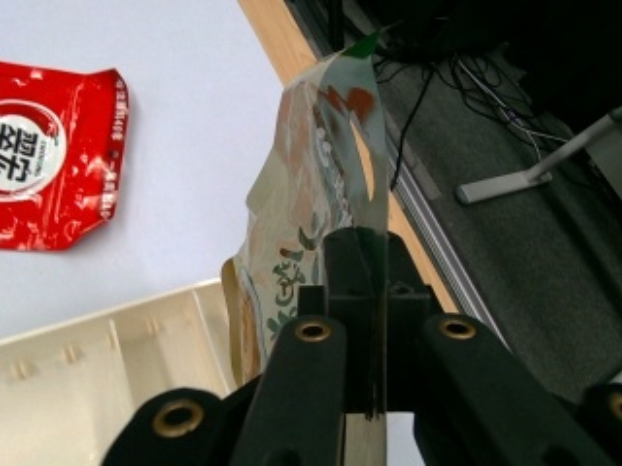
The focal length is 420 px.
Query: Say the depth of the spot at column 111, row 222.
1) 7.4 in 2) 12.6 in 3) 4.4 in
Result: 2
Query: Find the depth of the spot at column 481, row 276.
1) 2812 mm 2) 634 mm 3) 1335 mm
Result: 3
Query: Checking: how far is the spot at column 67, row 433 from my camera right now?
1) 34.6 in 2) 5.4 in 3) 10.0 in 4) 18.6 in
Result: 3
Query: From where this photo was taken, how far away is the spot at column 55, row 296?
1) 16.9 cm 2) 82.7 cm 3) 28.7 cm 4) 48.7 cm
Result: 3
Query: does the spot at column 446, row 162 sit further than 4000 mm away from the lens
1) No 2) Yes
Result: 1
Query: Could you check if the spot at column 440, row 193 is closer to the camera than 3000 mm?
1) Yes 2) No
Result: 1
